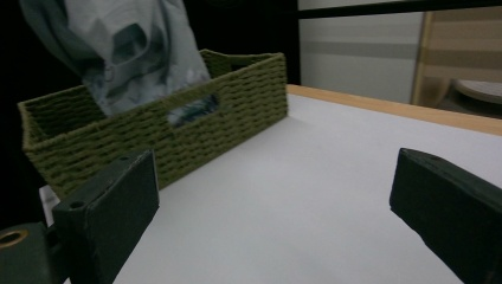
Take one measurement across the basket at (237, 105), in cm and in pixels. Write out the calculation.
Real size ≈ 37.3 cm
Opposite edges: (32, 162), (286, 90)
Size in the image = √((286 − 32)² + (162 − 90)²) = 264 px
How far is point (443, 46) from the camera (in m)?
1.234
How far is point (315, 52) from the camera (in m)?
1.683
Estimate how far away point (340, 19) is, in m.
1.485
